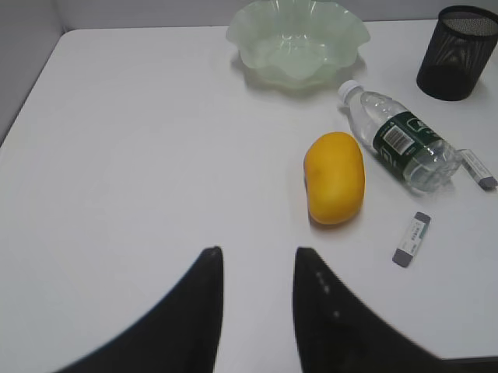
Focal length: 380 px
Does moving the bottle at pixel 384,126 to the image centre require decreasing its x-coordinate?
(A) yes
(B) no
A
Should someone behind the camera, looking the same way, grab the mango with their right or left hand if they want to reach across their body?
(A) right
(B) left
B
